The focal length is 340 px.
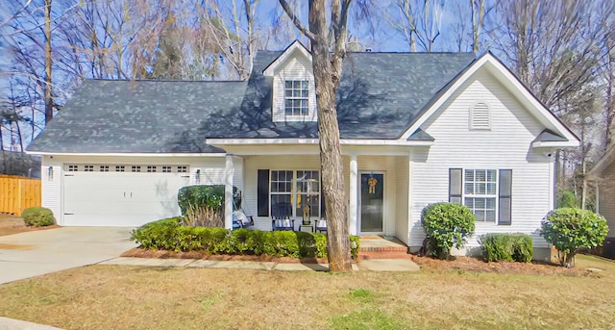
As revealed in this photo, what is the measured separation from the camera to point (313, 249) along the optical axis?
8461mm

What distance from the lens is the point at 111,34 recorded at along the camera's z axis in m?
16.5

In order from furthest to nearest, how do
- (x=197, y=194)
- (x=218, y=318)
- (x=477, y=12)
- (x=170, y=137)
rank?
(x=477, y=12)
(x=170, y=137)
(x=197, y=194)
(x=218, y=318)

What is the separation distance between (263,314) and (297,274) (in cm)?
221

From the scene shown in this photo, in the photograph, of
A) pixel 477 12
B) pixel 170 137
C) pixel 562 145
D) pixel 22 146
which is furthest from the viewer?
pixel 22 146

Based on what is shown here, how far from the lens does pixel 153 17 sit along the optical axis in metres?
8.45

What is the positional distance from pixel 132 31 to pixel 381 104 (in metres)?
9.38

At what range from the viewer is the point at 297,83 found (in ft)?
37.0

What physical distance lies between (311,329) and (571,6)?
1578 cm

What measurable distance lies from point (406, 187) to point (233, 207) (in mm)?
5416

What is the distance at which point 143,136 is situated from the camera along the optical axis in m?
13.2

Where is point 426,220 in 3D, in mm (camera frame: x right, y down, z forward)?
(3025, 1421, 8773)

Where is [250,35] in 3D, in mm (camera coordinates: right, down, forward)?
(-3826, -8681, 23031)

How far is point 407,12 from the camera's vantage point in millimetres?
22344

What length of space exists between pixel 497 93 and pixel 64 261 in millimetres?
11562

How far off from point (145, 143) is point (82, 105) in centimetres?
434

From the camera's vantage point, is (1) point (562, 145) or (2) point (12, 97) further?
(2) point (12, 97)

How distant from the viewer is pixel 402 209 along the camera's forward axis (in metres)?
10.2

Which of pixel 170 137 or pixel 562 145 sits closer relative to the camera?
pixel 562 145

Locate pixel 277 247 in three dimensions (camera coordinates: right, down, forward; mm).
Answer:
(-748, 2041, 8500)

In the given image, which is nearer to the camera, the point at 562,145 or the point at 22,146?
the point at 562,145

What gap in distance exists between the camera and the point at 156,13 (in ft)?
27.5

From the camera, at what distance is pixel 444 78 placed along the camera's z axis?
494 inches
